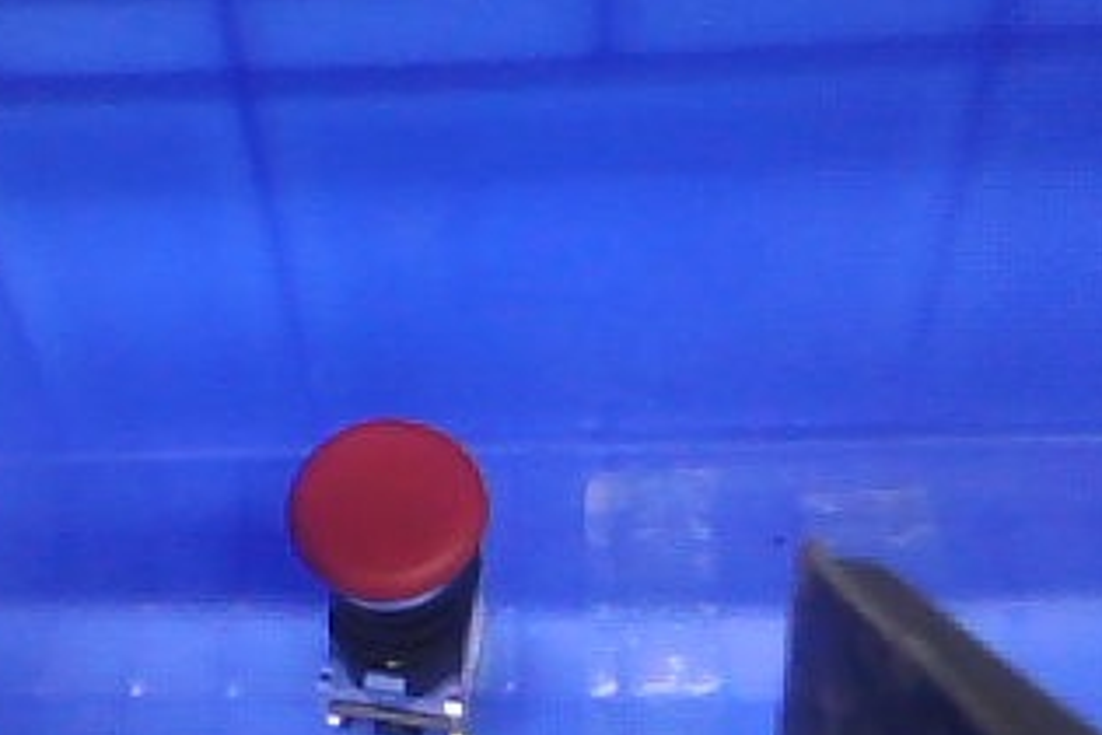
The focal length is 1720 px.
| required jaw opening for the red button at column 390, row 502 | 4 cm |
